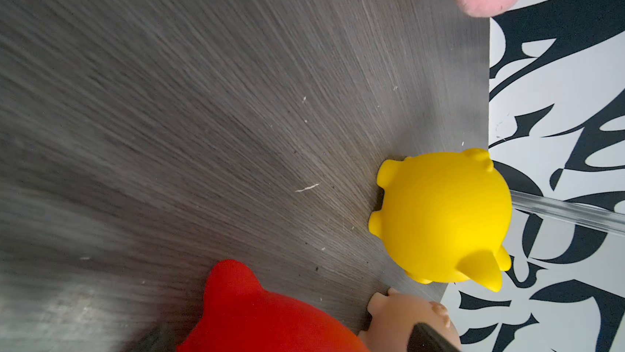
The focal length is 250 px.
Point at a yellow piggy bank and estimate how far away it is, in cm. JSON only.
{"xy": [440, 223], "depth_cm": 19.5}
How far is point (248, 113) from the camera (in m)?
0.129
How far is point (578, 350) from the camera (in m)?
0.538
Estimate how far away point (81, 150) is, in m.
0.088
